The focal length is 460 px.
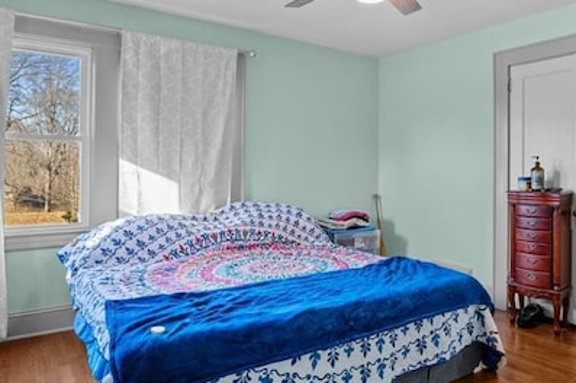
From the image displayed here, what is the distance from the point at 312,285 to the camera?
2.48 metres

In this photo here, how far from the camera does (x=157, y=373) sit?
165cm

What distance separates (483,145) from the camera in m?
4.13

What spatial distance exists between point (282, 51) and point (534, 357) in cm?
338

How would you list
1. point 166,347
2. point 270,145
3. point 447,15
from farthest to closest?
point 270,145, point 447,15, point 166,347

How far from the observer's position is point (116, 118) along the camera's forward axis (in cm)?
369

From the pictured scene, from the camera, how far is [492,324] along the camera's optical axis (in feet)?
8.77

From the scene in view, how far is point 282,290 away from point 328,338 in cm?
41

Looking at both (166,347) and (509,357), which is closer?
(166,347)

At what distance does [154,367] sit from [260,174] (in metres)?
2.87

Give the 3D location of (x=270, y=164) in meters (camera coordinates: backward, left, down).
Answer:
(-4.48, 0.16, -0.26)

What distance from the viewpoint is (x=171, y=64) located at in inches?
150

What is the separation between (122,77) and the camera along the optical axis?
11.9 ft

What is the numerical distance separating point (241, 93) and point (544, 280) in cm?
297

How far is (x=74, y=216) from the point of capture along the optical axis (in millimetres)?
3656

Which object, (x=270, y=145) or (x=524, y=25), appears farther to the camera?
(x=270, y=145)

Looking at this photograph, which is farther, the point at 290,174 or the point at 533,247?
the point at 290,174

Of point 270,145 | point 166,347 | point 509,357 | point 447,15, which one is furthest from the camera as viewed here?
point 270,145

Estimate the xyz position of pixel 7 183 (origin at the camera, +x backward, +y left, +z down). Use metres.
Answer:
(-3.45, 2.01, -0.06)

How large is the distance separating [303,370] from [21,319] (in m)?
2.43

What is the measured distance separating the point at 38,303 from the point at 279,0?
2881mm

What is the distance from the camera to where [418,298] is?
2367mm

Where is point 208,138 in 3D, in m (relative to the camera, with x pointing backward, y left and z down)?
(-4.02, 0.68, -0.46)
